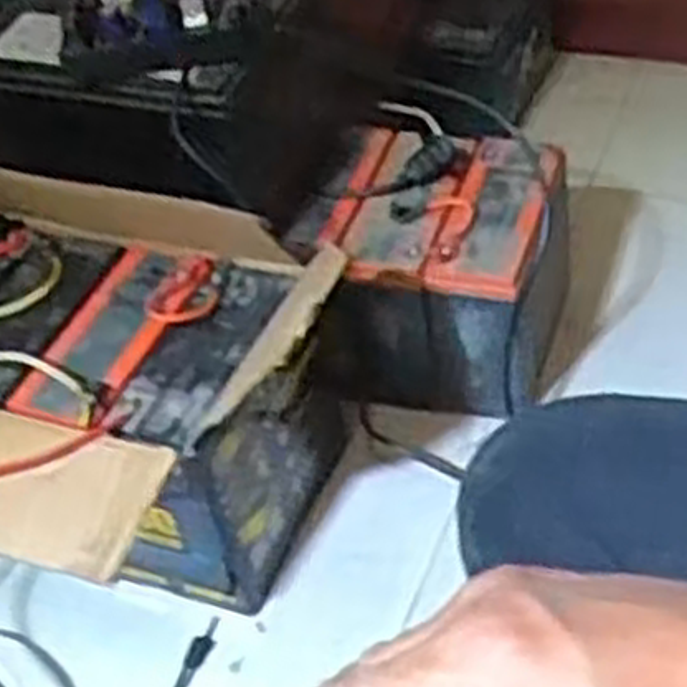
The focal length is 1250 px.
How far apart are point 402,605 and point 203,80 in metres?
0.427

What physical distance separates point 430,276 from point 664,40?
2.394ft

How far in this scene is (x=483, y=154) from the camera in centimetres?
106.1

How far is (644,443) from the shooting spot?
1.750 ft

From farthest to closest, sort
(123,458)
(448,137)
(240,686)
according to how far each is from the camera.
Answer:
(448,137) > (240,686) > (123,458)

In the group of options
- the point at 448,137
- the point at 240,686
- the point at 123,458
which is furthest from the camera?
the point at 448,137

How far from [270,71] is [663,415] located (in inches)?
18.71

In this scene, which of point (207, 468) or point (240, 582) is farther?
point (240, 582)

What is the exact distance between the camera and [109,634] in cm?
99.2

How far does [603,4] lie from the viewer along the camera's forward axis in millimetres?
1470

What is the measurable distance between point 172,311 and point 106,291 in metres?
0.080

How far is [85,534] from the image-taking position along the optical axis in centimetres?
82.6

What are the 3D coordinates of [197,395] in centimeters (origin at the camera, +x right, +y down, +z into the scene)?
(-10.0, 3.7, 87.2)

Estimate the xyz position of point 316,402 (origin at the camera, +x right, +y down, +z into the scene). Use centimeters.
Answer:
(-2.2, 4.9, 104.4)

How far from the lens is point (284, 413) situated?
3.408 ft

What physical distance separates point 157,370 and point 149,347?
20 millimetres

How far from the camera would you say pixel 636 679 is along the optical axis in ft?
0.908

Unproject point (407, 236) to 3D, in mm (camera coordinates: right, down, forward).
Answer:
(51, -84, 1000)

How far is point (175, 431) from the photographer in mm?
854

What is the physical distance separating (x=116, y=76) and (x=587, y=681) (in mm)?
721

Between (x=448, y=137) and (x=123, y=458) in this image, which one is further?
(x=448, y=137)

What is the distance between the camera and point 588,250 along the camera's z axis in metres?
1.194

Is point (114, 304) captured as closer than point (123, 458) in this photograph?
No
